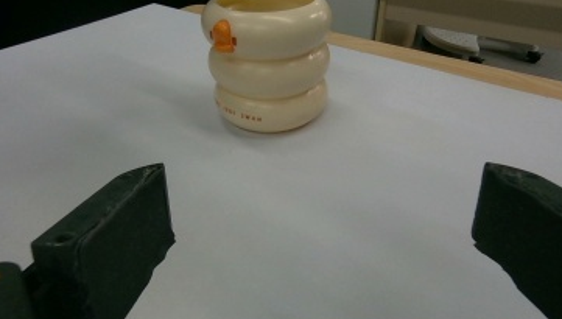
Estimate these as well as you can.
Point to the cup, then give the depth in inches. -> (268, 55), 9.6 inches
